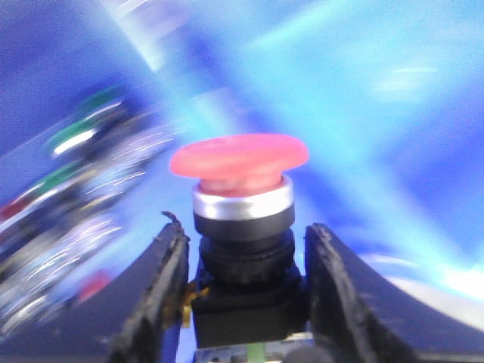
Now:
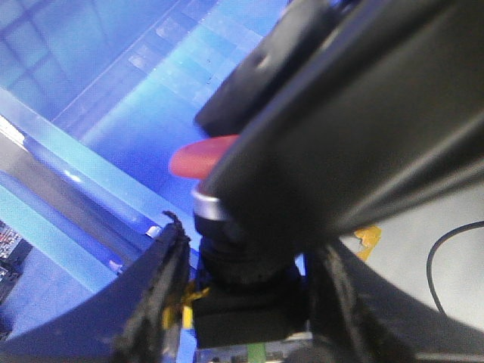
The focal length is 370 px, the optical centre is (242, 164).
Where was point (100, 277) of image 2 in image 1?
hidden
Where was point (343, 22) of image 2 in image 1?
out of view
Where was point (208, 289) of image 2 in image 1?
moved
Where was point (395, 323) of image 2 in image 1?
on the gripper
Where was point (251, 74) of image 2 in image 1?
out of view
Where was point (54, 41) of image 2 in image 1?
out of view
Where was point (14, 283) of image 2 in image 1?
[129, 192]
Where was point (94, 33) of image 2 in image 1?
out of view
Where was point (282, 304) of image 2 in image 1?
moved
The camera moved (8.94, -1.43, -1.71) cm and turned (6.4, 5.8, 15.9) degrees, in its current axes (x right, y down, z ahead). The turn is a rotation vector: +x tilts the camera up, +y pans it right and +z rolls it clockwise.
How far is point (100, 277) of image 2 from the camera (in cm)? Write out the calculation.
In image 1: hidden, so can't triangulate
Estimated depth ≈ 20.4 cm
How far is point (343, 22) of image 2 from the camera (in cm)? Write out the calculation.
In image 1: out of view, so can't triangulate
Estimated depth ≈ 11.6 cm
